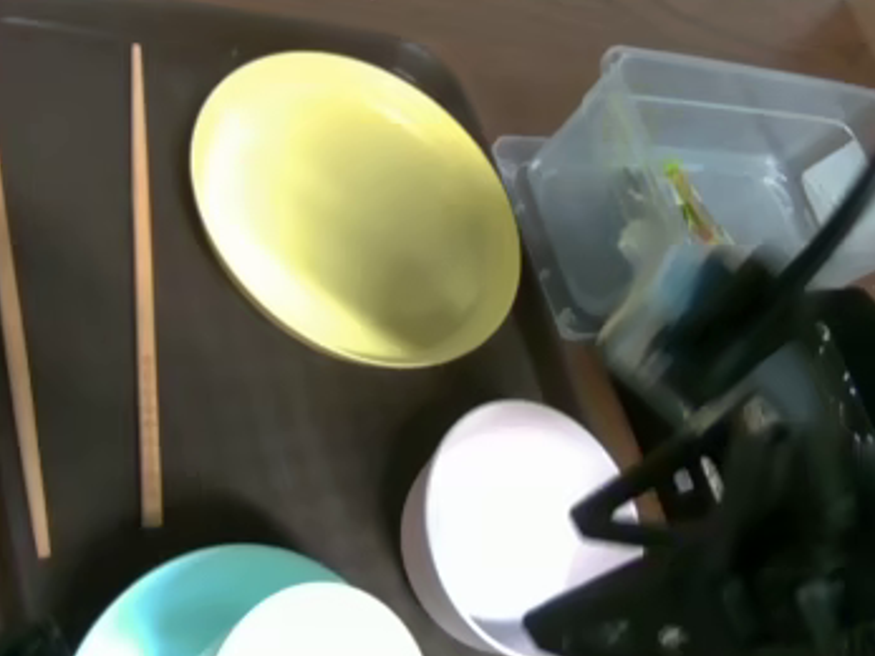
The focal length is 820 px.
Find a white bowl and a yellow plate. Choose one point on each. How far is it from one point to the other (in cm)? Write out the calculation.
White bowl: at (500, 553), depth ~ 39.9 cm
Yellow plate: at (349, 187), depth ~ 43.8 cm
Offset across the image ~ 20.3 cm
Depth offset = 43.8 - 39.9 = 3.9 cm
Straight-line distance = sqrt(offset across the image**2 + depth offset**2) = sqrt(20.3**2 + 3.9**2) = 20.7 cm
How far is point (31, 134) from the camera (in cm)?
35.9
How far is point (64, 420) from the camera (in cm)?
32.2
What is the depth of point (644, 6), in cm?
68.9
